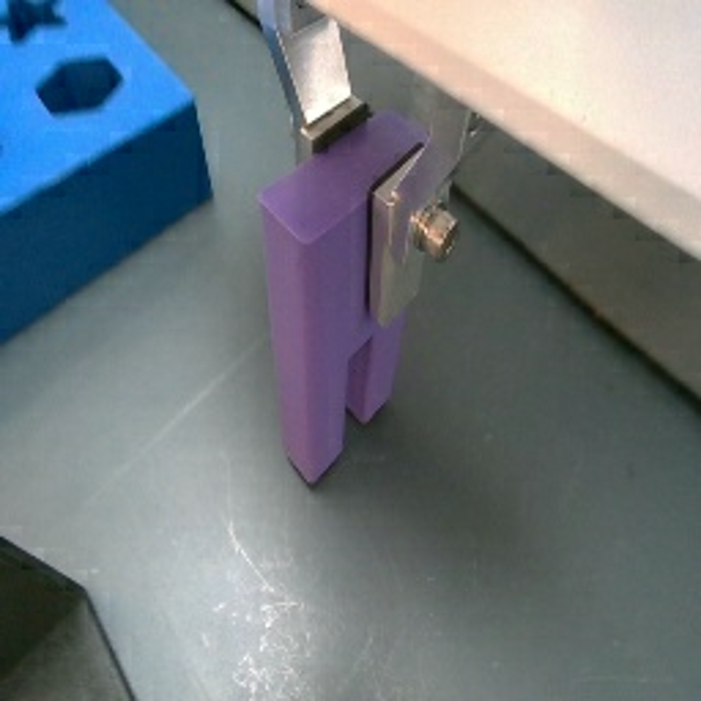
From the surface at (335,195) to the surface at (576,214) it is 17.4 cm.
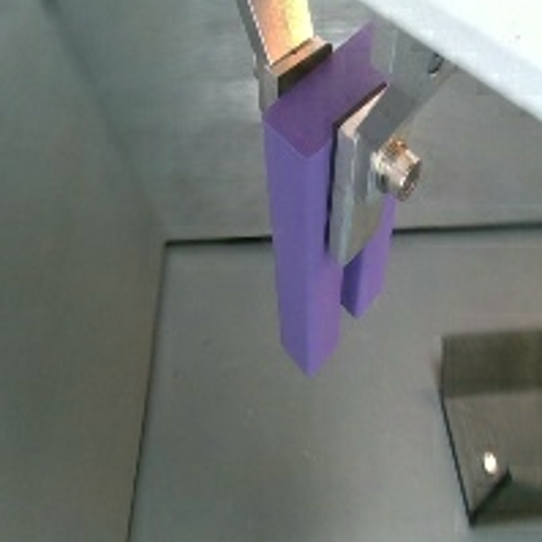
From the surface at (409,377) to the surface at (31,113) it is 36.1 cm.
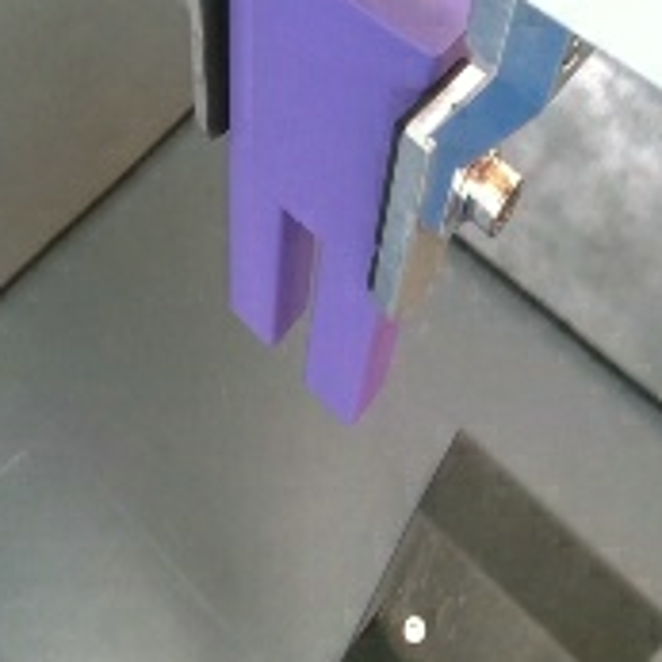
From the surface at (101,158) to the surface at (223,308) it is 11.2 cm.
